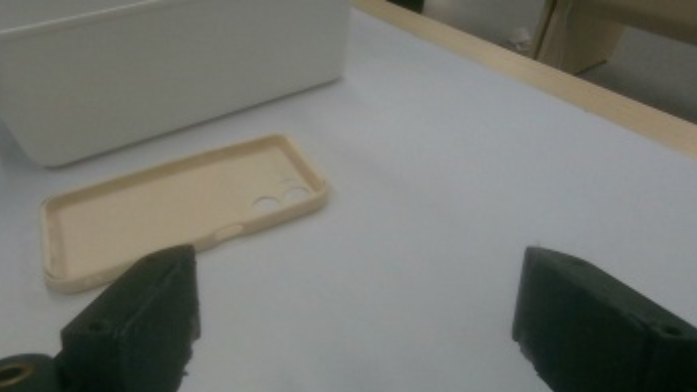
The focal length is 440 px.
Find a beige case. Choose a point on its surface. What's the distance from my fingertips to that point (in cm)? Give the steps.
Where the fingertips would meet: pixel (351, 266), depth ≈ 11.2 cm
Beige case: pixel (217, 196), depth ≈ 28.2 cm
Forward = object depth − fingertip depth = 28.2 − 11.2 = 17.0 cm
Right of the fingertips ≈ -7.2 cm
Down from the fingertips ≈ -3.6 cm
Straight-line distance = √(forward² + right² + down²) = √(17.0² + (-7.2)² + (-3.6)²) = 18.8 cm
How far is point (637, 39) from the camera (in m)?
2.047
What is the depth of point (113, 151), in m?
0.320
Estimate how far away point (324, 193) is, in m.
0.271
